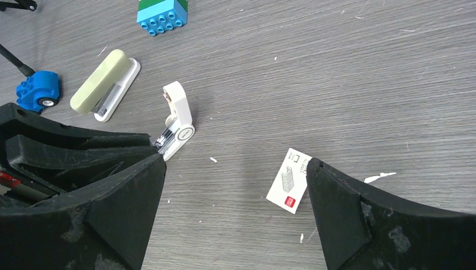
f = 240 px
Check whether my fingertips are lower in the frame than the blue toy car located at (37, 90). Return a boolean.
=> True.
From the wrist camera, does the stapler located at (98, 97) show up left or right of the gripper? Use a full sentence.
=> In this image, the stapler located at (98, 97) sits on the gripper's left.
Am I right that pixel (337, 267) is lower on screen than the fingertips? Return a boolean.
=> True.
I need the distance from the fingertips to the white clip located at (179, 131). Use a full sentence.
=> From the end effector fingertips to the white clip located at (179, 131) it is 14.7cm.
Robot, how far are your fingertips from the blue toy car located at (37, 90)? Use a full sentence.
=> The distance from the fingertips to the blue toy car located at (37, 90) is 42.6cm.
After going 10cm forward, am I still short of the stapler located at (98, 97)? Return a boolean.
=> True
